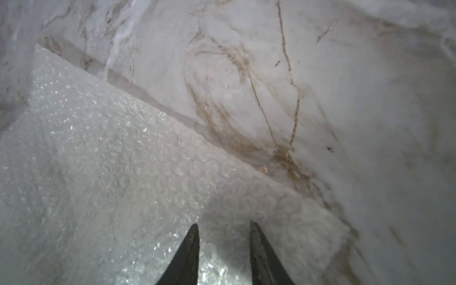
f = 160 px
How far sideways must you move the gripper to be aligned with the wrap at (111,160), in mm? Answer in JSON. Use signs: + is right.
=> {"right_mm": -102}
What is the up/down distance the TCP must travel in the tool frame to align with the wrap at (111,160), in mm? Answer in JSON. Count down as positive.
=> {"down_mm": -10}
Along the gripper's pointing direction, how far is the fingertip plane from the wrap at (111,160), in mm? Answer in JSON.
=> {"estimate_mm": 57}
